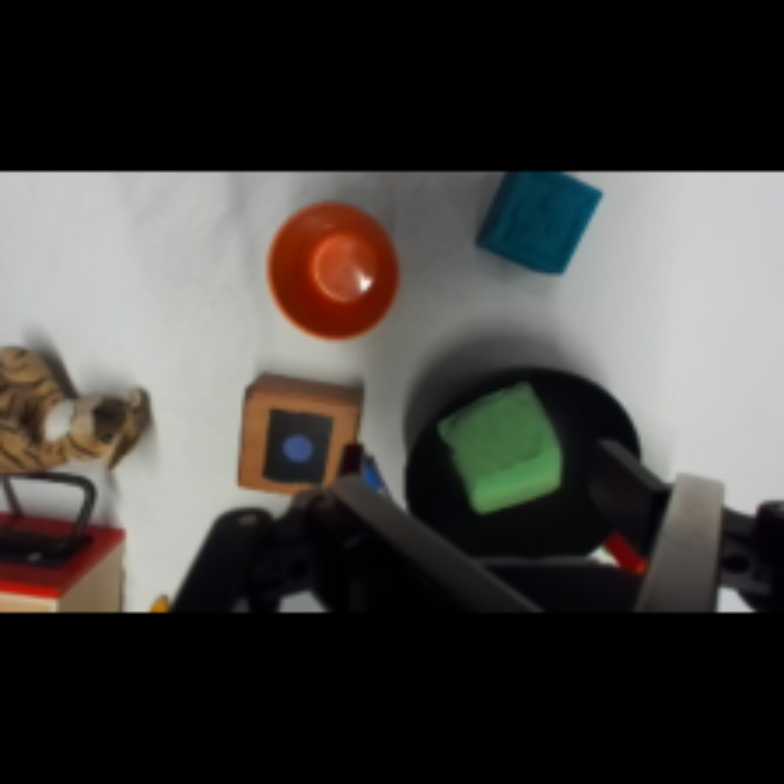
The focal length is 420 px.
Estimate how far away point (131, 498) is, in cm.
38.4
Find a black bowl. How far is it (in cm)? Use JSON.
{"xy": [596, 411], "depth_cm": 31.7}
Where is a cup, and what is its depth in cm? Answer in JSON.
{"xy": [334, 271], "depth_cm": 32.4}
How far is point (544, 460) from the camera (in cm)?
32.5
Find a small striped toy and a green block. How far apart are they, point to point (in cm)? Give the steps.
Small striped toy: at (61, 418), depth ≈ 30.4 cm
Green block: at (502, 449), depth ≈ 33.1 cm
Difference in the image plane ≈ 32.5 cm
Depth difference = 33.1 - 30.4 = 2.7 cm
Total distance = √(difference in the image plane² + depth difference²) = √(32.5² + 2.7²) = 32.6 cm
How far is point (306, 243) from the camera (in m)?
0.299
